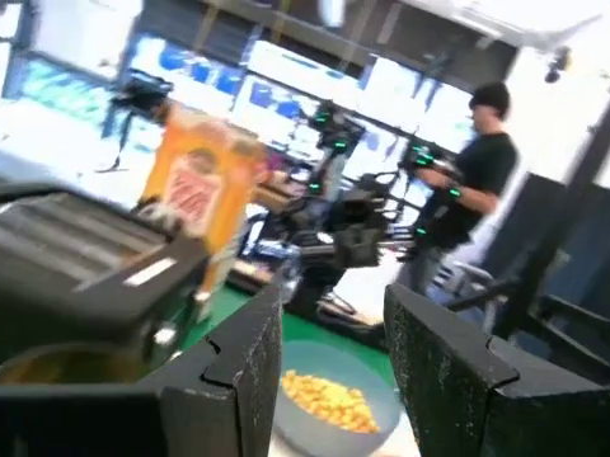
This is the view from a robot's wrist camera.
If the hand keeps moving straight where it points, how far until the fingertips are level with the bowl seen at (319, 438)? Use a full sentence. Along the gripper's pointing direction, the bowl seen at (319, 438) lies ahead of the fingertips by 9.1 in.
Q: Based on the wrist camera image, which vertical direction must the end effector shift to point directly at the bowl seen at (319, 438)? Use a full sentence. In the wrist camera frame, the gripper points at the bowl seen at (319, 438) by going down.
